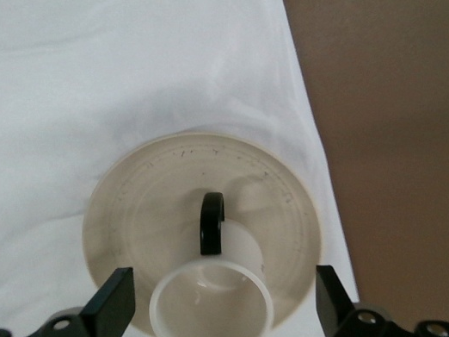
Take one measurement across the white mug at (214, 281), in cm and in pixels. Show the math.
True size ≈ 8.8 cm
Endpoints: (178, 259), (273, 318)
Apparent size = √((273 - 178)² + (318 - 259)²) = 112 px
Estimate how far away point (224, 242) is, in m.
0.275
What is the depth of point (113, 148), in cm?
31.3
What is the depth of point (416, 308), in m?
0.366
